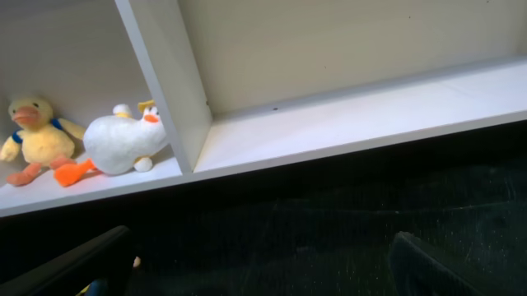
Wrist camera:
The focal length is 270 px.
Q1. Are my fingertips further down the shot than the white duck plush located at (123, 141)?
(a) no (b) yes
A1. (b)

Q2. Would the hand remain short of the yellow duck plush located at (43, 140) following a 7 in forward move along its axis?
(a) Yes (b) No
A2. (a)

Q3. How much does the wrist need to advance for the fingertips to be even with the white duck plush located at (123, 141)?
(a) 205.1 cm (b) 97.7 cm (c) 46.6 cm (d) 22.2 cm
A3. (d)

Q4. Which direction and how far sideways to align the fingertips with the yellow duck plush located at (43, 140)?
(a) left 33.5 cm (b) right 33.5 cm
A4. (a)

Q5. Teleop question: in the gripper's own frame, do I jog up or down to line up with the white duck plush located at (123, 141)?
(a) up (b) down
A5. (b)

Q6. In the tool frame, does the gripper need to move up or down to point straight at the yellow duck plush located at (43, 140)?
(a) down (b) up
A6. (a)

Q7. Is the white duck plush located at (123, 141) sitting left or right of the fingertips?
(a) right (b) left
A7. (b)

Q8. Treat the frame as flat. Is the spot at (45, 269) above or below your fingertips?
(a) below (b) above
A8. (a)

